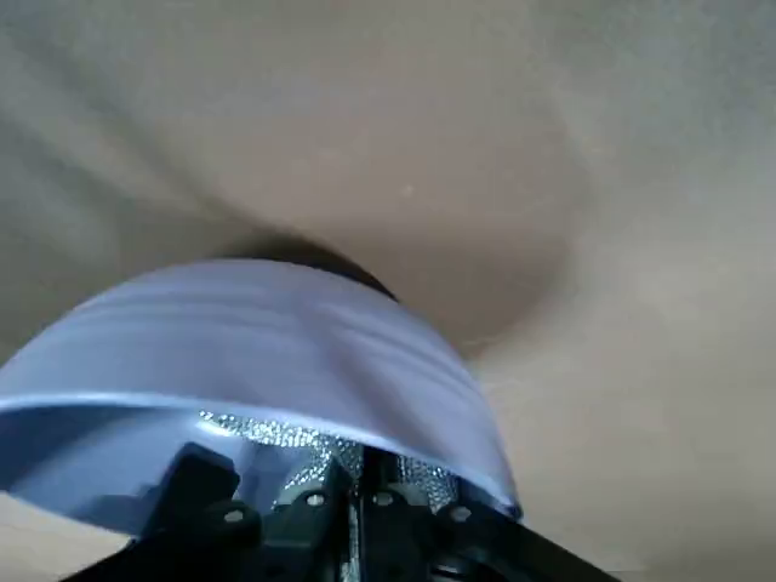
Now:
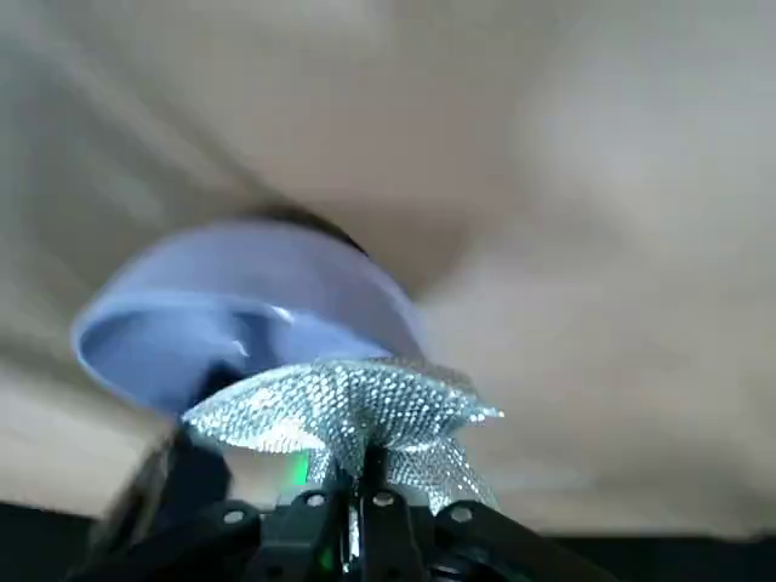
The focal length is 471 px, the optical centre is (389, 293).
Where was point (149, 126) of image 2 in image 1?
[39, 102]
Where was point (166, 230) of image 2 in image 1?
[93, 270]
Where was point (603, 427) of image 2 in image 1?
[674, 512]
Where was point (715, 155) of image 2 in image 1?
out of view
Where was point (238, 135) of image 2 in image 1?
[178, 114]
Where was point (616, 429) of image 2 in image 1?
[690, 515]
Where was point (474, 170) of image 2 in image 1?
[551, 164]
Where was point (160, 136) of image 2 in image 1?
[59, 119]
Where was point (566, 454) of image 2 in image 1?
[621, 541]
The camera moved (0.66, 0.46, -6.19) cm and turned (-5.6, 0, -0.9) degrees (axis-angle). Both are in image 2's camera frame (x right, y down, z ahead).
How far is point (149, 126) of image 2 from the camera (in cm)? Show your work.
In image 1: (39, 102)
Lens distortion: small
Corrected for the turn = (39, 102) rotated by (5.6, 0, 0.9) degrees = (26, 40)
Disparity in x = 26 − 149 = -123 px
Pixels from centre = 26 − 389 = -363 px
Depth = (focal length × move right − pixels from centre × move ahead) ÷ disparity = (471 × 0.66 − (-363) × (-6.19)) ÷ (-123) = (310.86 − 2246.97) ÷ (-123) = -1936.11 ÷ (-123) = 15.7 cm
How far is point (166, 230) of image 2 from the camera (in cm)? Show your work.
In image 1: (93, 270)
Lens distortion: small
Corrected for the turn = (93, 270) rotated by (5.6, 0, 0.9) degrees = (91, 219)
Disparity in x = 91 − 166 = -75 px
Pixels from centre = 91 − 389 = -298 px
Depth = (focal length × move right − pixels from centre × move ahead) ÷ disparity = (471 × 0.66 − (-298) × (-6.19)) ÷ (-75) = (310.86 − 1844.62) ÷ (-75) = -1533.76 ÷ (-75) = 20.5 cm
